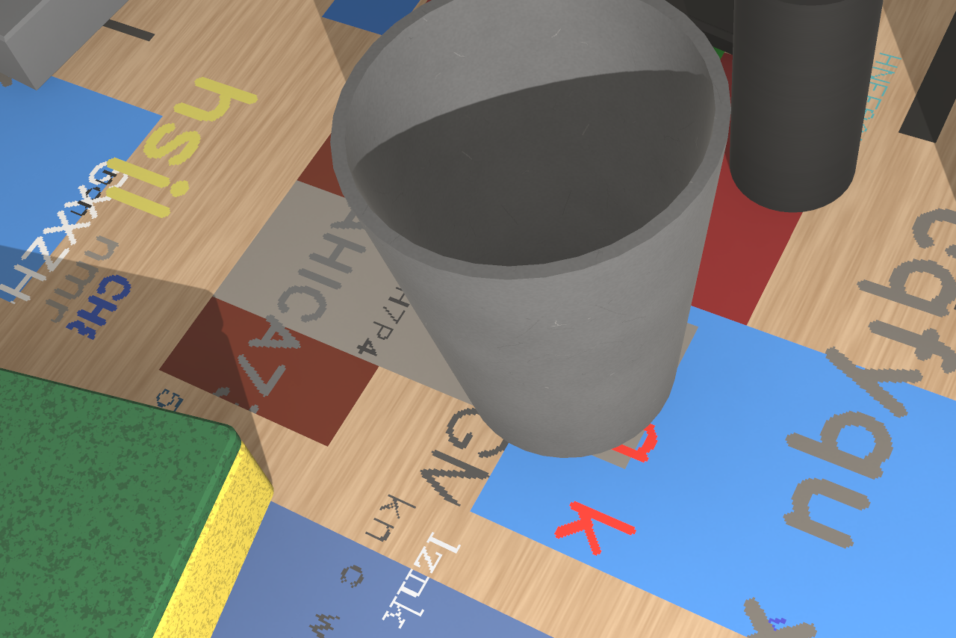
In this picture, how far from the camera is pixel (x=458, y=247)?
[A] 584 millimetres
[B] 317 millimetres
[B] 317 millimetres
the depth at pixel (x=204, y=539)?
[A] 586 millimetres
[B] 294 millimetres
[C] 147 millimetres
[B] 294 millimetres
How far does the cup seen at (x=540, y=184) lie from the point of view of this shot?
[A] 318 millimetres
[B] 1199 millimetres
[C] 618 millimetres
[A] 318 millimetres
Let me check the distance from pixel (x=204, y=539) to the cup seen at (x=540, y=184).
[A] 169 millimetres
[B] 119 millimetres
[B] 119 millimetres
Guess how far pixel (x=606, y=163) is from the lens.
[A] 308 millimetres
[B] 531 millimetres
[A] 308 millimetres
